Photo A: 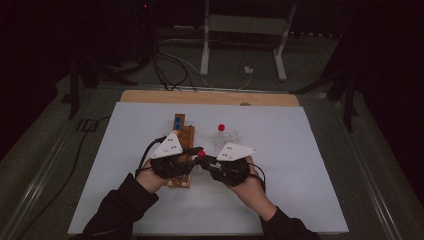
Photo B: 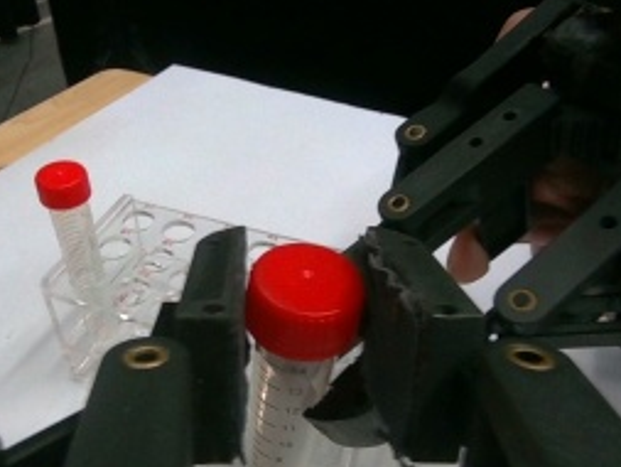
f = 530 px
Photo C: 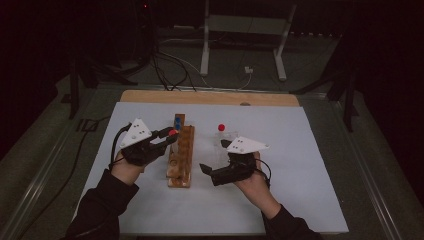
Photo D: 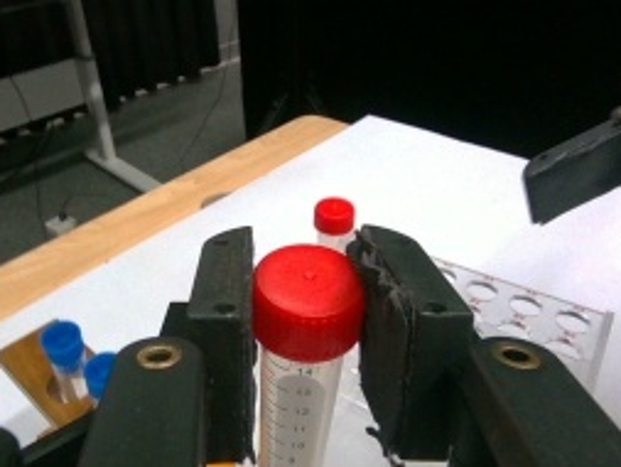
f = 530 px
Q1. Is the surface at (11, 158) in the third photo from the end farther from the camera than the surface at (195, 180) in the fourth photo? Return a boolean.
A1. false

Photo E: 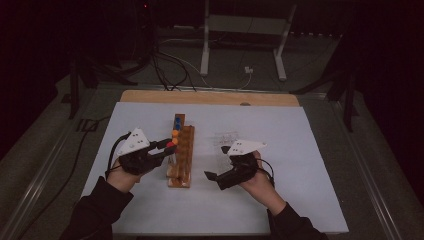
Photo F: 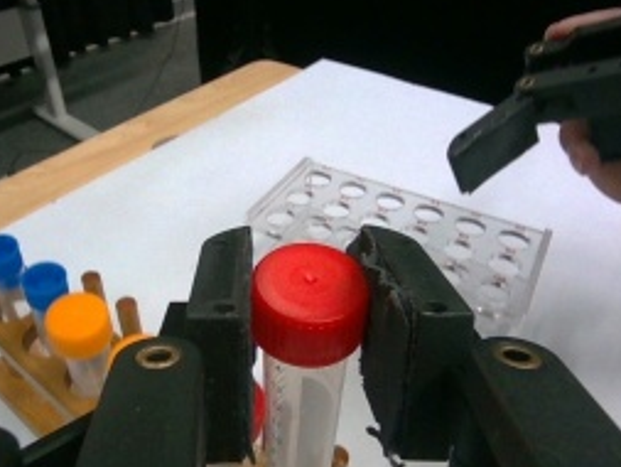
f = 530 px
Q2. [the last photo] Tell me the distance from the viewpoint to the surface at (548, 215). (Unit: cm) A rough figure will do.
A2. 45

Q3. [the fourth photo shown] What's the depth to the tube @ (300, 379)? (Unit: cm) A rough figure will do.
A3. 9

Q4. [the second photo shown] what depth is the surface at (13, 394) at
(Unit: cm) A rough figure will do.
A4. 27

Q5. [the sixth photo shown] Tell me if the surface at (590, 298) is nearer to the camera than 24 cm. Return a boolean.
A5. false

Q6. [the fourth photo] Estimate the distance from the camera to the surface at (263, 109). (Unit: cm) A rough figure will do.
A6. 167

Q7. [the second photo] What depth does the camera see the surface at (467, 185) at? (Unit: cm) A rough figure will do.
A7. 14

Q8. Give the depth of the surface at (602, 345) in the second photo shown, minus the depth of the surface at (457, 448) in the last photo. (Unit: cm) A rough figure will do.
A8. 3

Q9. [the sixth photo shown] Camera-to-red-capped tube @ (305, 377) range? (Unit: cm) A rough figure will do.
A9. 9

